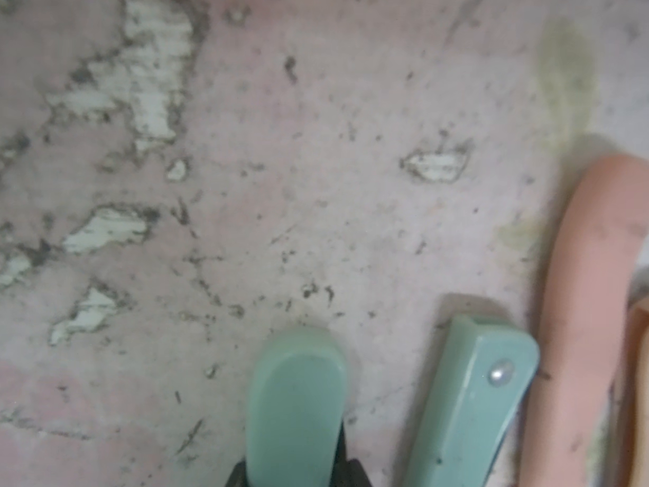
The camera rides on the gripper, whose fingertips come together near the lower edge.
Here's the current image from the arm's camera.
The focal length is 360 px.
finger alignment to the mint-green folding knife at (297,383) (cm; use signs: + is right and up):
[-0.1, +3.1]
